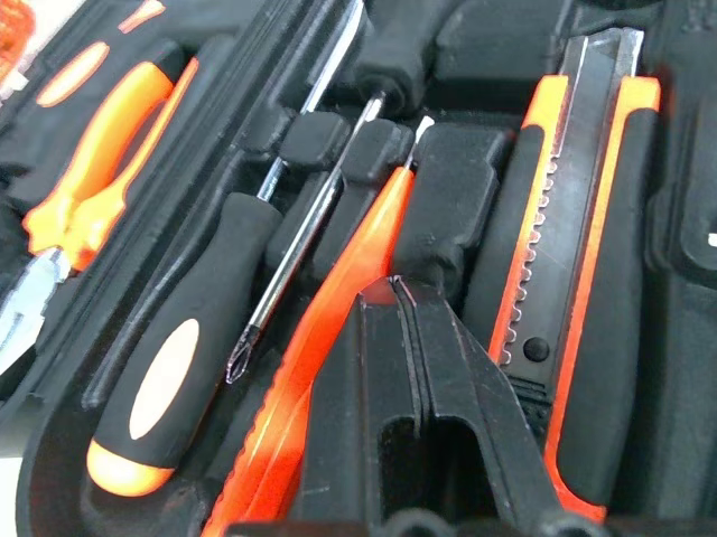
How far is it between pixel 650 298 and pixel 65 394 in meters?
0.14

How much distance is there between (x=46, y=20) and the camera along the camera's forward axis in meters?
0.26

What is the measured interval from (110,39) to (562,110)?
0.20 meters

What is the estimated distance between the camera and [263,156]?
134 millimetres

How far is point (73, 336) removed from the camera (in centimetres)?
11.8

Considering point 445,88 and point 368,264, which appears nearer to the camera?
point 368,264

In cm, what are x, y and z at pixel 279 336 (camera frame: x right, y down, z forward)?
(-2.0, 1.7, 11.4)

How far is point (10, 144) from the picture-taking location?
0.629 feet

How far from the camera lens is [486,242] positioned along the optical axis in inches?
3.90

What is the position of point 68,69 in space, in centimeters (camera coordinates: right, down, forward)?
(-13.7, -9.5, 20.5)

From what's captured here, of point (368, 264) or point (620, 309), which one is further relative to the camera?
point (368, 264)

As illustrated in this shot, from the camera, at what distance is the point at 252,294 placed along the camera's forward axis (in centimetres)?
11.8

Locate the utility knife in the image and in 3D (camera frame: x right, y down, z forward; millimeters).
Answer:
(583, 280), at (46, 2, 89)

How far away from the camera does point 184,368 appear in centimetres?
10.5

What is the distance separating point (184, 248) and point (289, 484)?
2.77 inches

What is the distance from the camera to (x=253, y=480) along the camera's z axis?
0.09 metres

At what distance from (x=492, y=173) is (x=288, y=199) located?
0.197 ft

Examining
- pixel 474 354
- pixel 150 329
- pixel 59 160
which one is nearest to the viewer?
pixel 474 354

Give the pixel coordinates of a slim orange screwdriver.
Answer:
[336,326]
